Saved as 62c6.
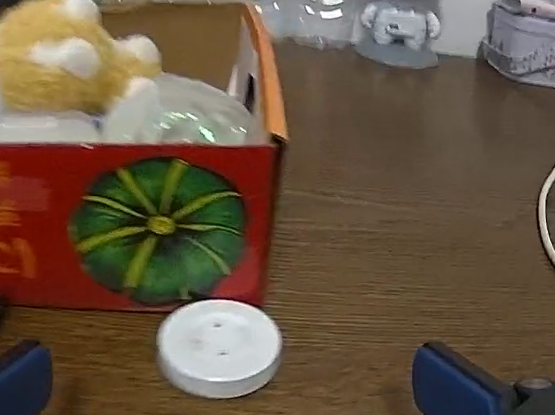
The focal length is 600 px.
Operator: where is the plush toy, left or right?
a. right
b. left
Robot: b
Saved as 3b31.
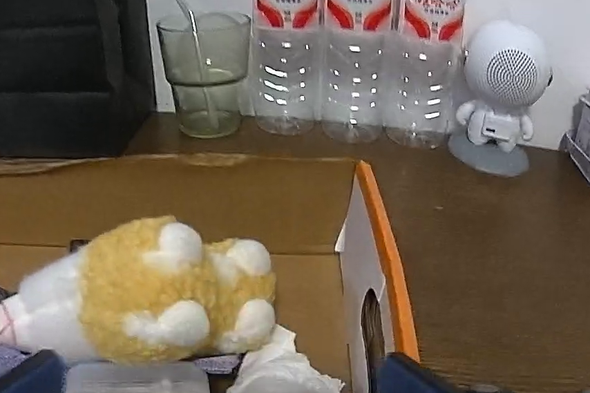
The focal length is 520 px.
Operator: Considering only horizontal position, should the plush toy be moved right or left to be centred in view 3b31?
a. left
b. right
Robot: b
